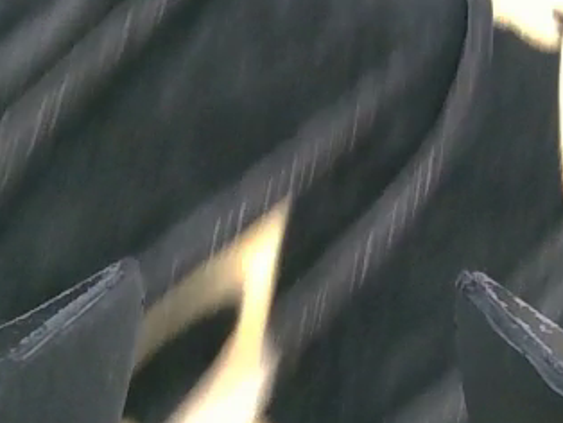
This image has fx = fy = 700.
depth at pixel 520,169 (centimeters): 26.6
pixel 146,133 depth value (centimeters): 23.0
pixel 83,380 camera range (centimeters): 11.8
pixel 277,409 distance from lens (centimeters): 22.6
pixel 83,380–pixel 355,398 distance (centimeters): 13.3
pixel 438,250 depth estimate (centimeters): 24.8
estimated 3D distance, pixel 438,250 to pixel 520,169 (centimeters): 5.0
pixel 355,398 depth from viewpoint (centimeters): 23.3
